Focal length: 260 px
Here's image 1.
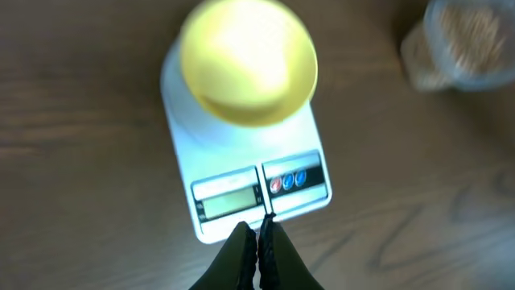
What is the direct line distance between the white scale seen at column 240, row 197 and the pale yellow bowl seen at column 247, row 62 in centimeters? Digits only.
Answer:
13.5
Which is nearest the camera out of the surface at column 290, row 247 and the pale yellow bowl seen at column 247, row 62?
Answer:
surface at column 290, row 247
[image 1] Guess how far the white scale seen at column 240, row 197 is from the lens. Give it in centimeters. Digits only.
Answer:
26.3
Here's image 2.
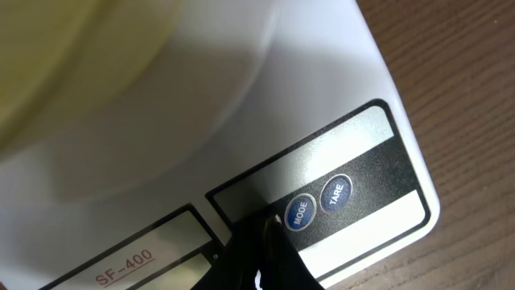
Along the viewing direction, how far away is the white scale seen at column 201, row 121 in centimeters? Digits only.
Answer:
7.4
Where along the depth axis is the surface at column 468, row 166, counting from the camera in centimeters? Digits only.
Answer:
11.3
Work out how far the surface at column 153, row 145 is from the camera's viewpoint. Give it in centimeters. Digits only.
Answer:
7.4
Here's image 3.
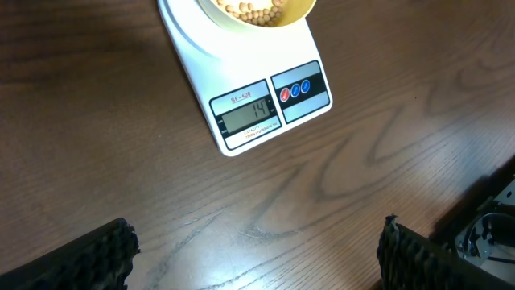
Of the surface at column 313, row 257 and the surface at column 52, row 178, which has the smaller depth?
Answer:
surface at column 52, row 178
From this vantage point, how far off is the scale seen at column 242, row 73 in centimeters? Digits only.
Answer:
26.8
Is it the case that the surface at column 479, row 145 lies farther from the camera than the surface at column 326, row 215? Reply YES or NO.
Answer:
YES
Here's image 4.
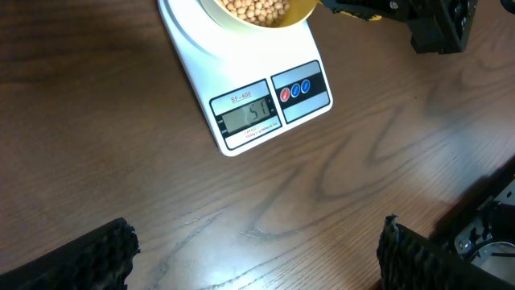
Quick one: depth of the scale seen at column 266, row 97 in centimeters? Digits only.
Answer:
28.1
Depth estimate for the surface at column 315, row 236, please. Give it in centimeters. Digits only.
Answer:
31.8
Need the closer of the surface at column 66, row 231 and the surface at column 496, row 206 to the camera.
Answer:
surface at column 66, row 231
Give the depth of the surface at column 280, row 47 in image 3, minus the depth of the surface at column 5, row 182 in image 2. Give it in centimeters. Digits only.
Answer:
21.3
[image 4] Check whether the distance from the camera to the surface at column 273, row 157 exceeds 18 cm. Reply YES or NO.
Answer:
YES
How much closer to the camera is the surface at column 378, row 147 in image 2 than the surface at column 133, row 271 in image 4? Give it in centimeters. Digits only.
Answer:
15.3
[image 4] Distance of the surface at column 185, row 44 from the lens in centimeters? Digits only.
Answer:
24.7
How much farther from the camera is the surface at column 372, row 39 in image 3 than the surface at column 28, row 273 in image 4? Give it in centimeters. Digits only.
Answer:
31.2
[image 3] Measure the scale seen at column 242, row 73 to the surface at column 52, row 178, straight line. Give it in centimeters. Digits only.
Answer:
19.5
